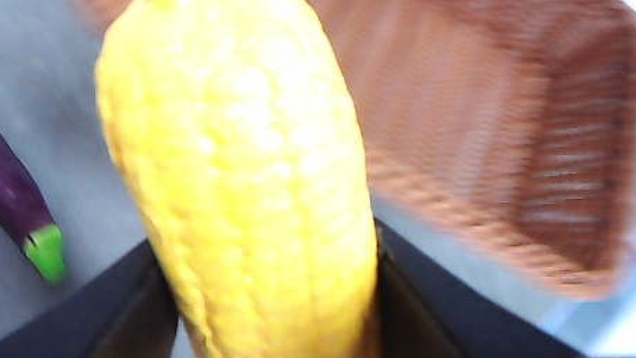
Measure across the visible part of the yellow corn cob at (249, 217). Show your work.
True size ≈ 3.4 cm
Edge pixels: (154, 249), (366, 178)
Apparent size = √((366 - 154)² + (249 - 178)²) = 224 px
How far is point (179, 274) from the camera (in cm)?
9.5
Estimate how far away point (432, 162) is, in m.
0.373
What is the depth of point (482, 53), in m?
0.421
